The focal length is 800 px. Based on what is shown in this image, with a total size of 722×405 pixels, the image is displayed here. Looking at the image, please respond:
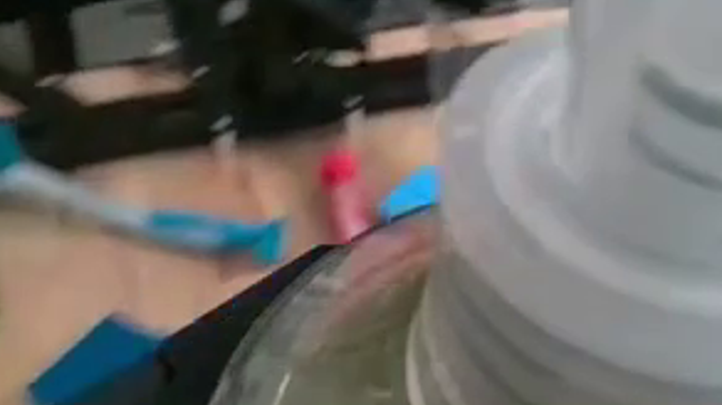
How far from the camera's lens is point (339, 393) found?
77 millimetres

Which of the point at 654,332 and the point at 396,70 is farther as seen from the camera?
the point at 396,70

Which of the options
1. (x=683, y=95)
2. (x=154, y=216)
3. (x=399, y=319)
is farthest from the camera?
(x=154, y=216)

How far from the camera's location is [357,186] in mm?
615

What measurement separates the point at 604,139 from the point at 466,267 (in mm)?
15

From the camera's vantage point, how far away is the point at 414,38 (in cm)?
81.8

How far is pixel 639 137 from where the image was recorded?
5.8cm

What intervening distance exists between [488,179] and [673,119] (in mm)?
16

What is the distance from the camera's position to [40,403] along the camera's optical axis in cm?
45.4

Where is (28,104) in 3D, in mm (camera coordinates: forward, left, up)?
(620, 238, 73)

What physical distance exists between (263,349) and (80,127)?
1.968ft

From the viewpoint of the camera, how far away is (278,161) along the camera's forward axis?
668 millimetres

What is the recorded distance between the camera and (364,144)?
685 mm

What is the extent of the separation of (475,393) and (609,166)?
2.2cm

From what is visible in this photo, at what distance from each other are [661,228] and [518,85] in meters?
0.018

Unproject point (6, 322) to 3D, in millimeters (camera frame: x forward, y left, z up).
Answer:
(518, 206, -69)

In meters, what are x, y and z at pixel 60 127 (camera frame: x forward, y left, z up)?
(0.633, 0.219, 0.058)

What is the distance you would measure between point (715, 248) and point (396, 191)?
55.1cm

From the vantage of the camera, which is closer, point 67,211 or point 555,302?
point 555,302

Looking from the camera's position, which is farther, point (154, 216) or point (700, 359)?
point (154, 216)

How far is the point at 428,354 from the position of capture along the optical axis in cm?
7.1

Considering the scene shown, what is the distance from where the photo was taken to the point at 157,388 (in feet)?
0.232

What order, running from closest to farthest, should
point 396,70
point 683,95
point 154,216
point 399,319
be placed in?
point 683,95 → point 399,319 → point 154,216 → point 396,70
